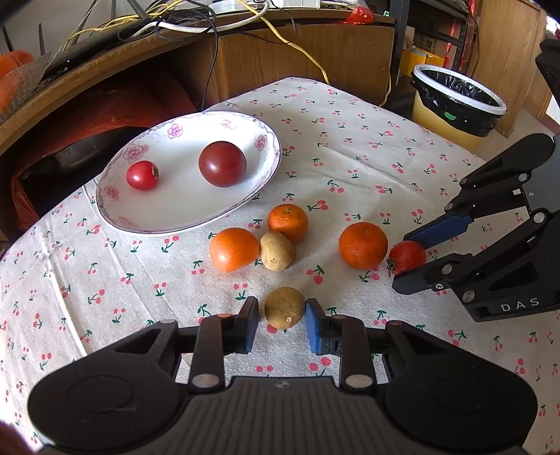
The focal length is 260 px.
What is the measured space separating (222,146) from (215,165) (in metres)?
0.019

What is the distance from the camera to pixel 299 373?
143 millimetres

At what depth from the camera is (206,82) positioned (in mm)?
384

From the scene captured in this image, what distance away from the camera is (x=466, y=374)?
0.166 ft

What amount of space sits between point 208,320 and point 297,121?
28.2 centimetres

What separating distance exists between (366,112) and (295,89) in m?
0.116

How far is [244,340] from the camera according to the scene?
10.5cm

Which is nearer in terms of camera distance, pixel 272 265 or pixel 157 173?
pixel 272 265

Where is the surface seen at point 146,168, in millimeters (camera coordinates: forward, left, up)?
(216, 127, 70)

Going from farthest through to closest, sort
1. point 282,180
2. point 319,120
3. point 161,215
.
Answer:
1. point 319,120
2. point 282,180
3. point 161,215

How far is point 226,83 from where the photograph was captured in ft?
1.090

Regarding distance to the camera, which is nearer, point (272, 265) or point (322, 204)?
point (272, 265)

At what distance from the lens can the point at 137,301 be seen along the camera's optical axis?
0.558ft

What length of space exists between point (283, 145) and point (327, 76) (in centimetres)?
26.5

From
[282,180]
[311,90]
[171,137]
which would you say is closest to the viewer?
[282,180]

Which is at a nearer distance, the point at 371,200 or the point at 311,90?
the point at 371,200

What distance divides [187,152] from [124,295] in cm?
16.9

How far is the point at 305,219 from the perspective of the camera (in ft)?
0.623

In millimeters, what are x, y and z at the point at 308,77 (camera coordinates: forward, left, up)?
(400, -50, 297)

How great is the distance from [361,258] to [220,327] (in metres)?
0.108

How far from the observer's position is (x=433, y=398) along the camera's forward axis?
0.046m

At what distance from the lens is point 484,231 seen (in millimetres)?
197

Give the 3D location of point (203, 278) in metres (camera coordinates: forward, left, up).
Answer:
(0.184, 0.057, -0.026)
